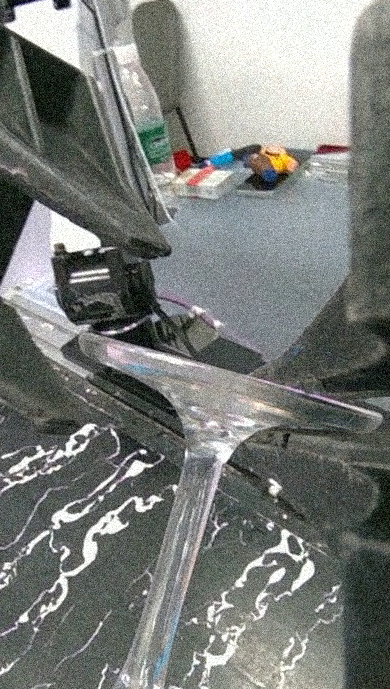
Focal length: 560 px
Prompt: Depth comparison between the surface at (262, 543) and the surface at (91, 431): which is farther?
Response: The surface at (91, 431).

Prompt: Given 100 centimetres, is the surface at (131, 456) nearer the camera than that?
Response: Yes.

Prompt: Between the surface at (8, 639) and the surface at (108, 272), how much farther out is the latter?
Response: 12.2 centimetres.

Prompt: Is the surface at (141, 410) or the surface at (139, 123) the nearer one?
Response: The surface at (141, 410).

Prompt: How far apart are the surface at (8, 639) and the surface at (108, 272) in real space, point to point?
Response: 30.8 centimetres.

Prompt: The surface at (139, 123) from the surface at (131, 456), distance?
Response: 58.7 centimetres.

